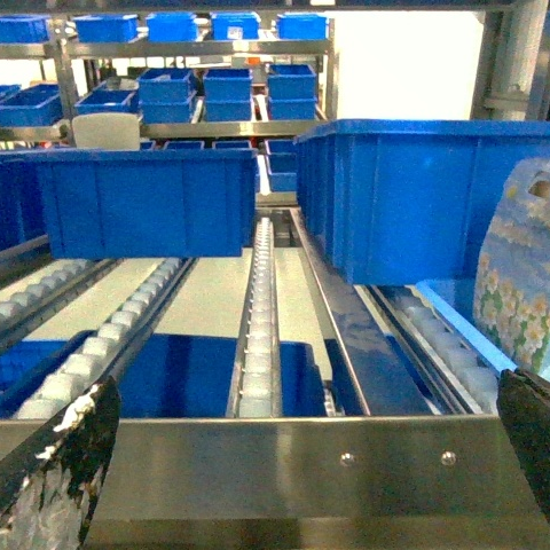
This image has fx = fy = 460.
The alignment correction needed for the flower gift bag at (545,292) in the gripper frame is 18.7 centimeters to the right and 10.4 centimeters down.
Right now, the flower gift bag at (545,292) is 29.5 centimeters from the gripper tips.
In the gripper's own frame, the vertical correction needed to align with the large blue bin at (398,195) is 9.5 centimeters down.
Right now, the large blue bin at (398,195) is 41.0 centimeters from the gripper tips.
